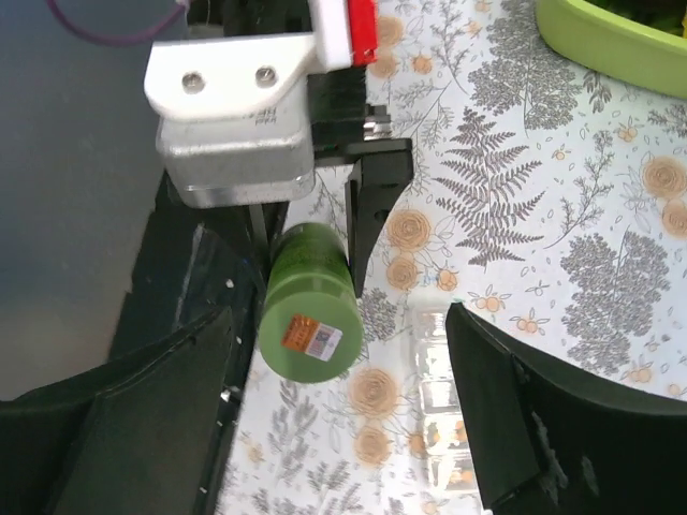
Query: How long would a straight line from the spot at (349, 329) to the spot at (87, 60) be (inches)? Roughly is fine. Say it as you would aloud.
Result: eighteen inches
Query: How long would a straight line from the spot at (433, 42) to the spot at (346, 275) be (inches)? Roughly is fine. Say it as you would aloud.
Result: twelve inches
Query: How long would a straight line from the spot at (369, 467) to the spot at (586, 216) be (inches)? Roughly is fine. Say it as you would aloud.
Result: eleven inches
